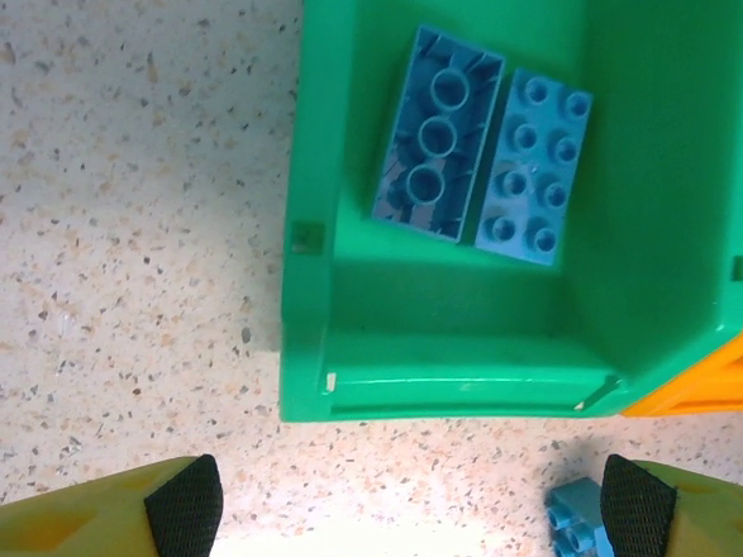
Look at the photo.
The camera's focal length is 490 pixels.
What's the z-distance of the blue lego located at (576, 544) from the camera (inches)? Digits only.
7.6

alignment move for the blue lego located at (576, 544) (inches)?
right: 2.6 / down: 3.9

How much do the fingers need to go left or right to get in line with the green bin located at (506, 342) (inches)?
right: 1.3

How far to go forward till I'm level with the green bin located at (506, 342) (inches)? Digits only.
3.4

